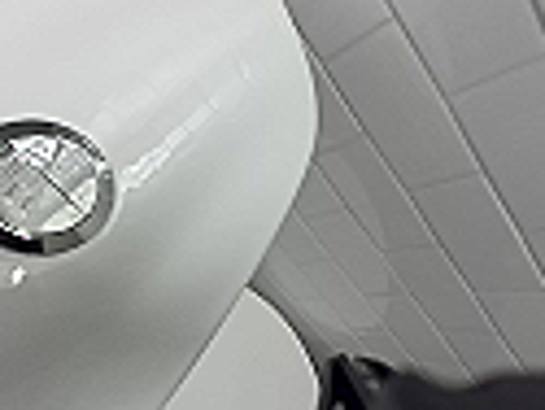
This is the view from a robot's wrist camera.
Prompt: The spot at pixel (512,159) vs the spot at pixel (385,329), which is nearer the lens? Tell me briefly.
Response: Going with the spot at pixel (512,159).

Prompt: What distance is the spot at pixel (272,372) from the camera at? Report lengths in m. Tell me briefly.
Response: 0.681 m or so.

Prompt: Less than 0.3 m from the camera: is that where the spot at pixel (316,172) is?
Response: No

